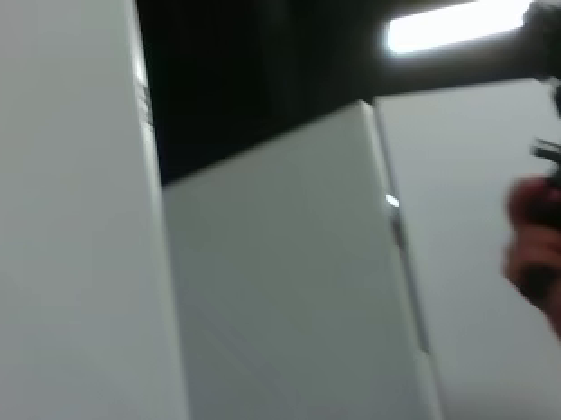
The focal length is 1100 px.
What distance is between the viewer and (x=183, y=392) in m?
0.887

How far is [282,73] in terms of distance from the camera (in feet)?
11.276

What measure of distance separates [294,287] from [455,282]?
0.202 metres

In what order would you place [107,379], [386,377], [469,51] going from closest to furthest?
[107,379], [386,377], [469,51]

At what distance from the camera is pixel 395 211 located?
55.45 inches

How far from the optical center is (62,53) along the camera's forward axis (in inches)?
39.87

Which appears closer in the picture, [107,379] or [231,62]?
[107,379]

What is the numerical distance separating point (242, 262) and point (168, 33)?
1994mm

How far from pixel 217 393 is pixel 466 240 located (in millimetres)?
370

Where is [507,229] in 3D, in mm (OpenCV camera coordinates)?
(278, 25, 1388)

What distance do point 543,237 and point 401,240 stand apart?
40.3 centimetres

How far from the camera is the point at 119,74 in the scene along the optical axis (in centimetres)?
100.7

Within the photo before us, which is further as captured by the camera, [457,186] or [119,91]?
[457,186]

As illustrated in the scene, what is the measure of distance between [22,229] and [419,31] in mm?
2471

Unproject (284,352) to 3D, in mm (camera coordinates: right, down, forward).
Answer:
(5, 182, 1398)

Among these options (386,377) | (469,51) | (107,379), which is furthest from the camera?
(469,51)

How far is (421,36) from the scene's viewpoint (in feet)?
10.749

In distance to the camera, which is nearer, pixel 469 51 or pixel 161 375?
pixel 161 375

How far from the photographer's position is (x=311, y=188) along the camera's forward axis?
1.469 metres

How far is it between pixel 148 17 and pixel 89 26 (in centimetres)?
229.2

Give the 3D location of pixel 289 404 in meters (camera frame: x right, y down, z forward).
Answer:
(0.012, 0.244, 1.370)

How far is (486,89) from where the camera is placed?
1.468 metres

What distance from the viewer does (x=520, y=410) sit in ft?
4.272
